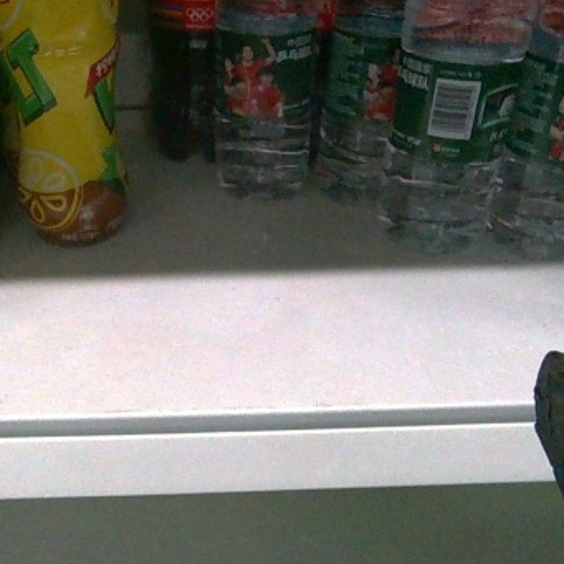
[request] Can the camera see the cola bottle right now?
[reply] yes
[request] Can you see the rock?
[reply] no
